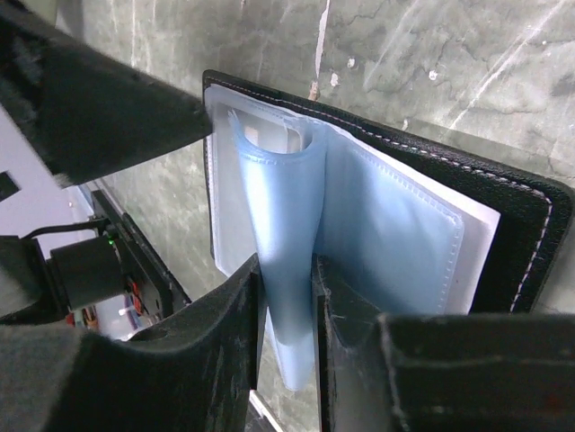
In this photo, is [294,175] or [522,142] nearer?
[522,142]

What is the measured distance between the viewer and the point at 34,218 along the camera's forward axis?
614 mm

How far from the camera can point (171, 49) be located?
0.708 ft

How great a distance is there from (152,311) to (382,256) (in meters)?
0.300

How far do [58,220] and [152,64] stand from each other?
50.0cm

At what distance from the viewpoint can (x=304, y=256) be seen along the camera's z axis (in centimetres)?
12.5

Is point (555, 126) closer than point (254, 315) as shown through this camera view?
Yes

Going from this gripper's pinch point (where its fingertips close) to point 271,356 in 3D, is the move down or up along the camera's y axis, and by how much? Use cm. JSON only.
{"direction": "down", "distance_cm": 6.0}

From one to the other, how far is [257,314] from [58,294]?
300 millimetres

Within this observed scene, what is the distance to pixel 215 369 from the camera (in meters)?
0.069

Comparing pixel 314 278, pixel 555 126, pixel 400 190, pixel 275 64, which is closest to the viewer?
pixel 555 126

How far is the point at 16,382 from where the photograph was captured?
0.033 metres

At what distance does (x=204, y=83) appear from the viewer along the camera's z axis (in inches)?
7.24

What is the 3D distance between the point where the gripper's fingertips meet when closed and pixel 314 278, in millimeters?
26

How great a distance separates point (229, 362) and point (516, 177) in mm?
73

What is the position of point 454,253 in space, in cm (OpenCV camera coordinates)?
(4.0, 0.9, 9.1)

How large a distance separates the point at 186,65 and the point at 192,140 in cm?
8.7

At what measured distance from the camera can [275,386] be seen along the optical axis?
0.222 m

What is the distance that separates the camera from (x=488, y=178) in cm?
8.6

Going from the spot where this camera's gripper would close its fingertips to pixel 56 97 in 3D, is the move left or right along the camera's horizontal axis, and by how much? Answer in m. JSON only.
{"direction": "left", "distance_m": 0.083}

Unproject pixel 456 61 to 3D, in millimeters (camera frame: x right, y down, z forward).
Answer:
(41, -37, 92)

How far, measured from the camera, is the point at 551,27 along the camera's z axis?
75mm

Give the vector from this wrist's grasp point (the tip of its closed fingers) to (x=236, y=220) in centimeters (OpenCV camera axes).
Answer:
(-2.5, -1.6, 3.5)

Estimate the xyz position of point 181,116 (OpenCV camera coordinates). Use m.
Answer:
(-0.036, -0.034, 0.135)

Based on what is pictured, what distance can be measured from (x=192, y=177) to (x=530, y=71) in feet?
0.630

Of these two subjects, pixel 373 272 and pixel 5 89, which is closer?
pixel 373 272

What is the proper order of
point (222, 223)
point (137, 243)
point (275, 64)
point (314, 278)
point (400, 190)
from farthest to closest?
1. point (137, 243)
2. point (222, 223)
3. point (275, 64)
4. point (314, 278)
5. point (400, 190)
